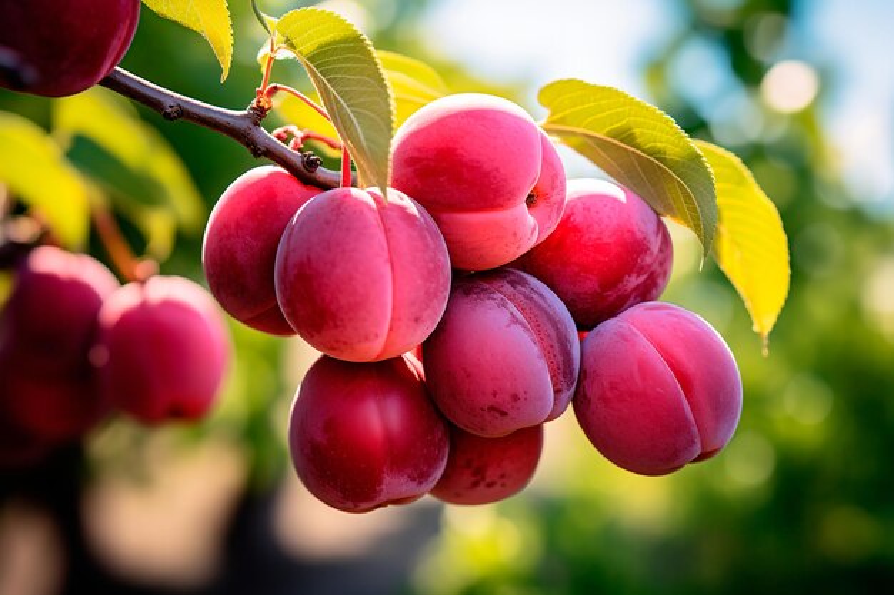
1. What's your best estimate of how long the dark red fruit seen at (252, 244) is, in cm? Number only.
4.7
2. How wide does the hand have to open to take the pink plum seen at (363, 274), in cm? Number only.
4.9
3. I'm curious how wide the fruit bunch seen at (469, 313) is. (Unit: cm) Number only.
16.5
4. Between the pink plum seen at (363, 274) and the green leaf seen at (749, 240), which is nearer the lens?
pink plum
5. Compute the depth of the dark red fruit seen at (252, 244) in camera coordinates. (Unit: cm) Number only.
36.6
